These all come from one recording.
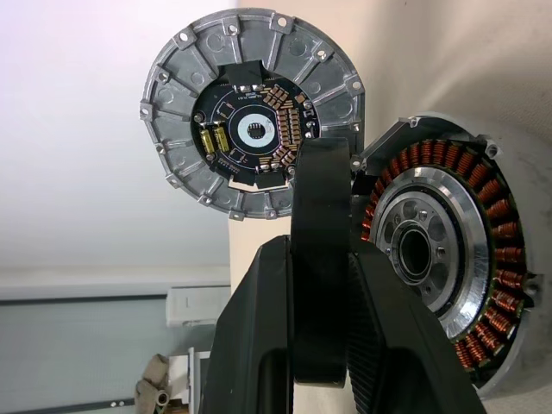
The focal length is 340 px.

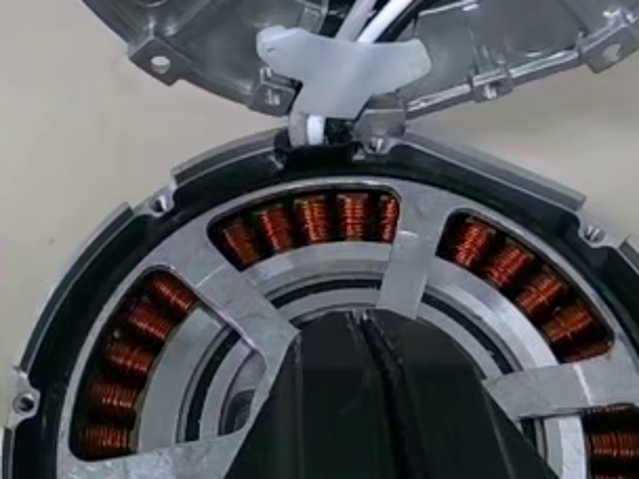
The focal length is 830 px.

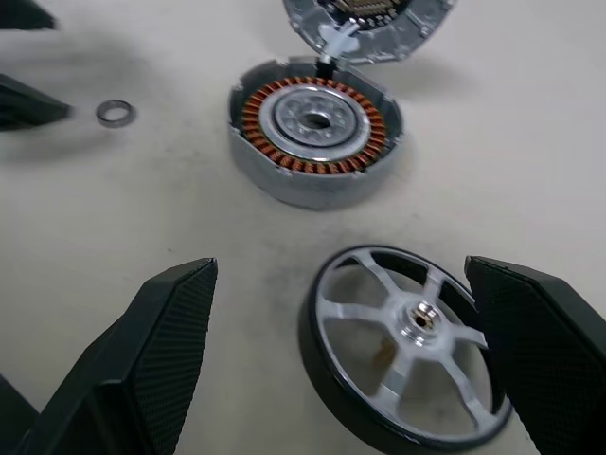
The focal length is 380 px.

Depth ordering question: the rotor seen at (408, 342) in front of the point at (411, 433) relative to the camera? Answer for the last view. nope
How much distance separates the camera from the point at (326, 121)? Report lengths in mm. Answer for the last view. The distance between the lens and the point at (326, 121) is 203 mm.
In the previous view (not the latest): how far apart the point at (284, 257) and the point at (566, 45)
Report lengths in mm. The segment joining the point at (284, 257) and the point at (566, 45) has a length of 50 mm.
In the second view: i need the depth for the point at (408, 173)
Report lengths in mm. Measured from the camera, the point at (408, 173) is 129 mm away.
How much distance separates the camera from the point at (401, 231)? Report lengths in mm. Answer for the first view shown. Along the camera's viewing axis, the point at (401, 231) is 128 mm out.
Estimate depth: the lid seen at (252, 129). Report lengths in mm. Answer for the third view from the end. Seen from the camera, the lid seen at (252, 129) lies at a depth of 146 mm.
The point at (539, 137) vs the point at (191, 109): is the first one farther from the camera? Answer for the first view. nope
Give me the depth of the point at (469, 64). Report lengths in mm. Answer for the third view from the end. From the lens, the point at (469, 64) is about 127 mm away.
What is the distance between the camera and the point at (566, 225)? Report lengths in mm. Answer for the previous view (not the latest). The distance from the camera to the point at (566, 225) is 124 mm.
